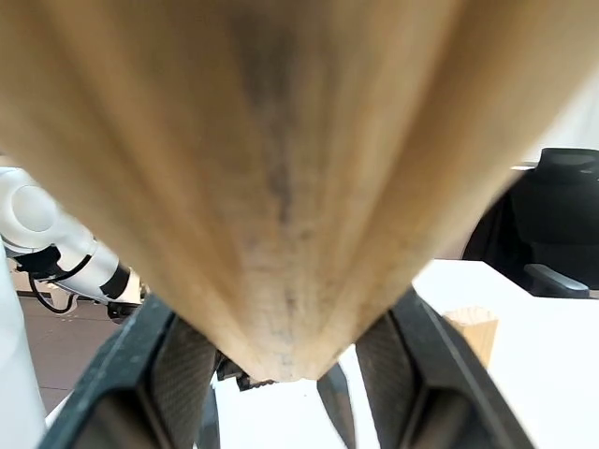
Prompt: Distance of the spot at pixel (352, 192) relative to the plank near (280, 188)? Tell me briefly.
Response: Looks like 0.011 m.

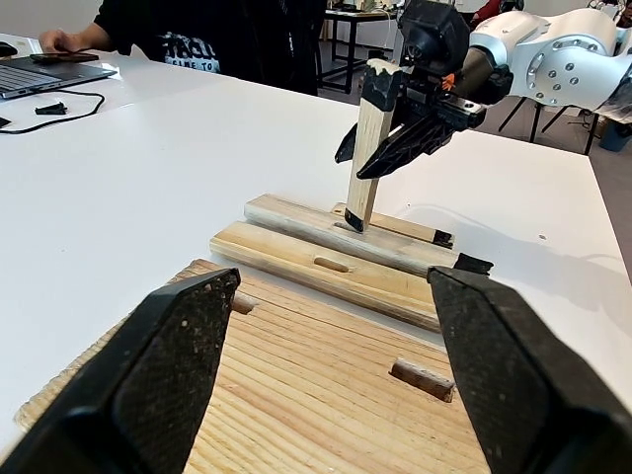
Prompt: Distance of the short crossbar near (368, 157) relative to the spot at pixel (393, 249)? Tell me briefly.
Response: Looks like 0.086 m.

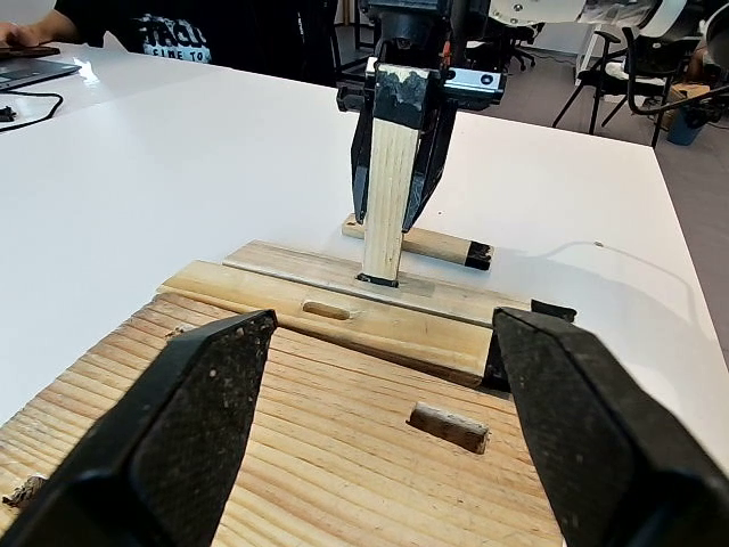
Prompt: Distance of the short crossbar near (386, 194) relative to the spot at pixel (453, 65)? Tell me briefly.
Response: Looks like 0.080 m.

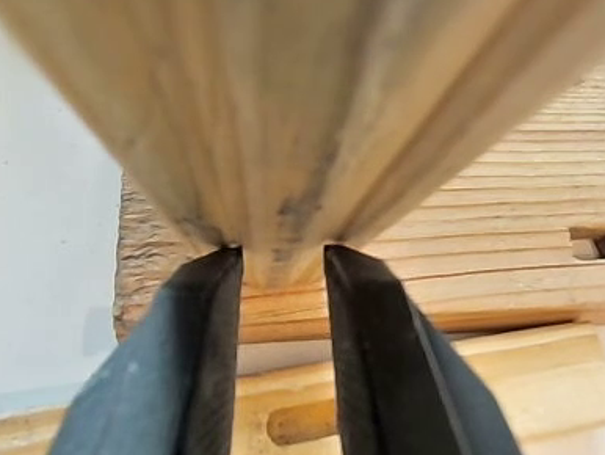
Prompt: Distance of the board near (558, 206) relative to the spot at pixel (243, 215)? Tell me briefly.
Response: Looks like 0.144 m.

